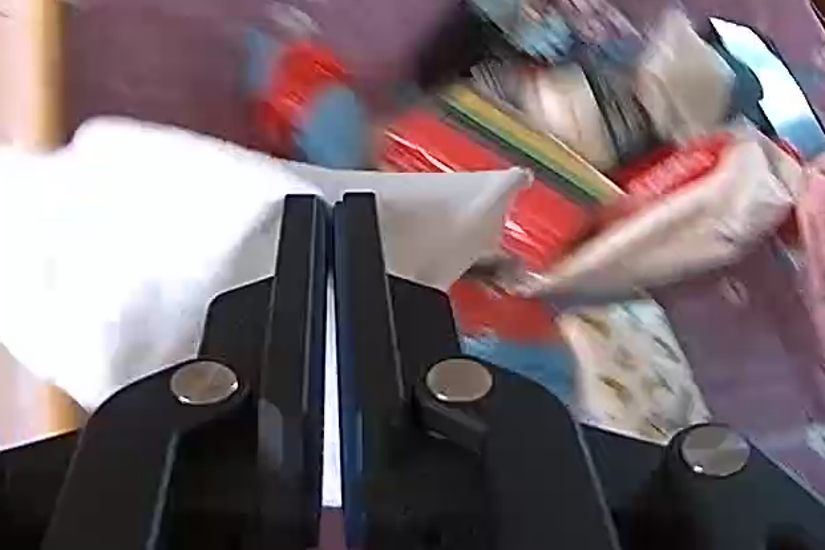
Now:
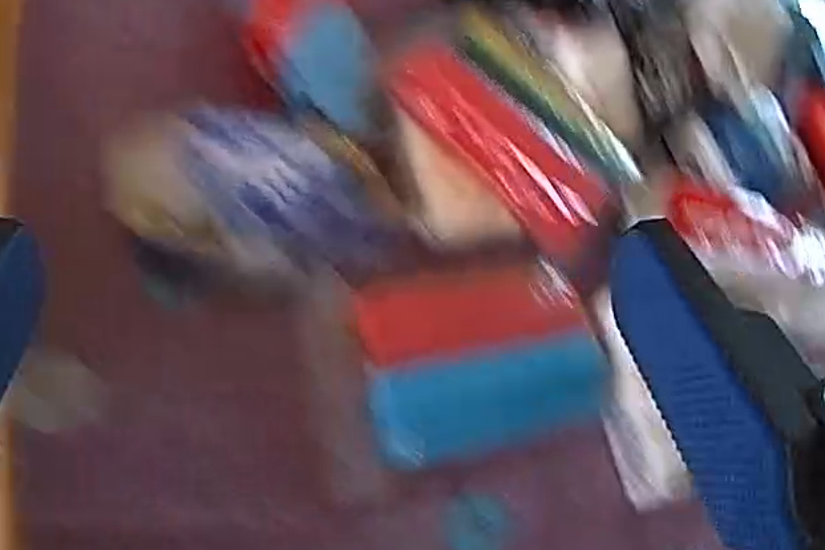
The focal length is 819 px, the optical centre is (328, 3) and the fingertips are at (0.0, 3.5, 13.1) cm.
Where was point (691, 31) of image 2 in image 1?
[639, 86]
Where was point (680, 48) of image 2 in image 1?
[631, 100]
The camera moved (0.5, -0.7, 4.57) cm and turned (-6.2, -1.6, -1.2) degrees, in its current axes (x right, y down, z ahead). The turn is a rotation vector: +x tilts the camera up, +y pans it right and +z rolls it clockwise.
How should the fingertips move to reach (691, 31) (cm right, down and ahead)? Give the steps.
Match in image 1: (639, 86)
Lens distortion: too large to triangulate
Depth by eye ≈ 33.5 cm
Right of the camera ≈ 16.0 cm
Down from the camera ≈ 1.2 cm
Offset = (right, down, depth) - fingertips = (16.0, 1.2, 33.5) - (0.0, 3.5, 13.1) = (16.0, -2.3, 20.4) cm
Between the fingers? no
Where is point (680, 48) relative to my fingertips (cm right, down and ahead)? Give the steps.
Match in image 1: (631, 100)
Lens distortion: too large to triangulate
Depth by eye ≈ 32.8 cm
Right of the camera ≈ 15.1 cm
Down from the camera ≈ 1.9 cm
Offset = (right, down, depth) - fingertips = (15.1, 1.9, 32.8) - (0.0, 3.5, 13.1) = (15.1, -1.6, 19.7) cm
Between the fingers? no
